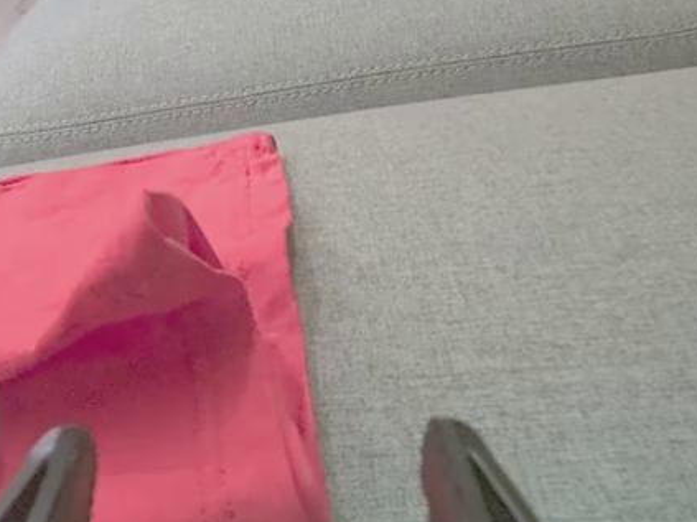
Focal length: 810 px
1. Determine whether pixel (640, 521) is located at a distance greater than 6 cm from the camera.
Yes.
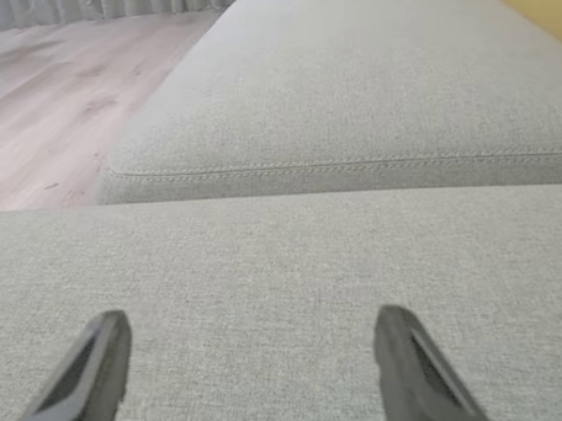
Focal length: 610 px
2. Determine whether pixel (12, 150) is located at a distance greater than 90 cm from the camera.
Yes.
